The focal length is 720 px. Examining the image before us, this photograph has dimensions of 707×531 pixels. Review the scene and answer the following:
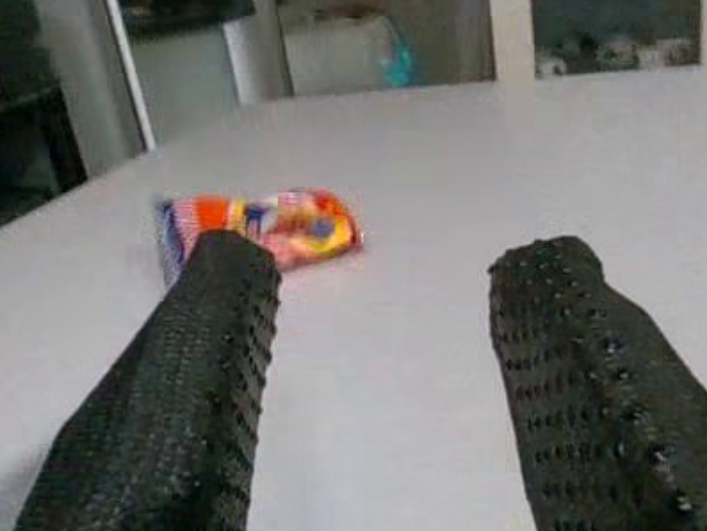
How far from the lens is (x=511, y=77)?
1.101m

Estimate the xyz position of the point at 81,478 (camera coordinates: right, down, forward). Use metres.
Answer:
(-0.023, 0.018, 0.060)

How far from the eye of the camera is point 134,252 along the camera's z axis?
1.662ft

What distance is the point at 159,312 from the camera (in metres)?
0.078

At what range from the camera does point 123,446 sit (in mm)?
61

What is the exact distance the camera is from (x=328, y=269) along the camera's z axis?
425 mm

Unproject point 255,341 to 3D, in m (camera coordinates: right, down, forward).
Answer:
(-0.011, 0.009, 0.084)

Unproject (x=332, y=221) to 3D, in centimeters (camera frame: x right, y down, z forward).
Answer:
(-1.4, -2.8, 45.1)

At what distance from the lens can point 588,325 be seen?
3.05 inches

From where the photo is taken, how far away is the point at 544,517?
0.087m

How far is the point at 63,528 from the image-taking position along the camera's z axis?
0.057 m

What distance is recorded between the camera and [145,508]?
5.8cm
